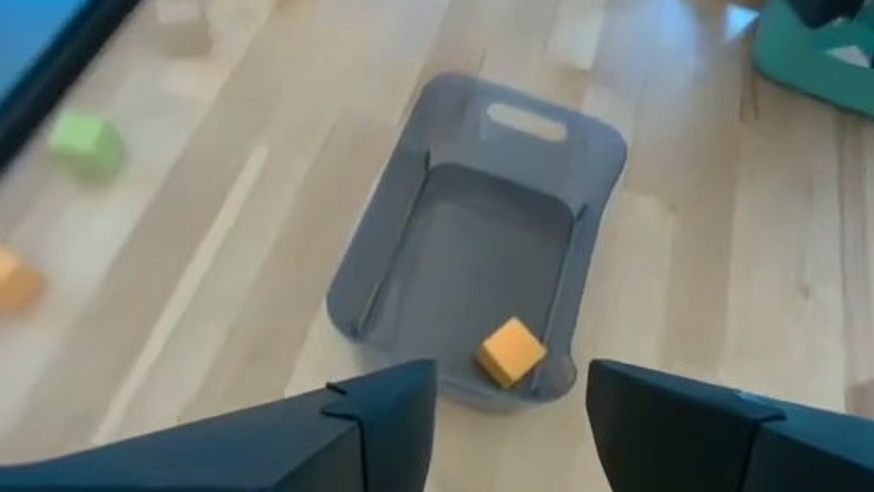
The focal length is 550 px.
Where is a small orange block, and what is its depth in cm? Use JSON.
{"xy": [511, 352], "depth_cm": 34.2}
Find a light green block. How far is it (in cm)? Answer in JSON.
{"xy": [86, 147], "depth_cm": 36.6}
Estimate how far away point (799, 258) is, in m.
0.44
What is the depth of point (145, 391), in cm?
33.3
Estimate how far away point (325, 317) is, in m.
0.37
